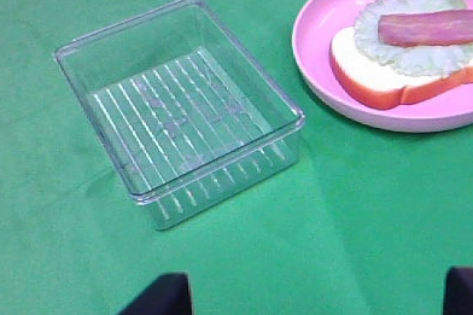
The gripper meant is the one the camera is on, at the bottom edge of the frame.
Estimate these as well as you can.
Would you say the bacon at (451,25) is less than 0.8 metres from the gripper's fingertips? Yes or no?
yes
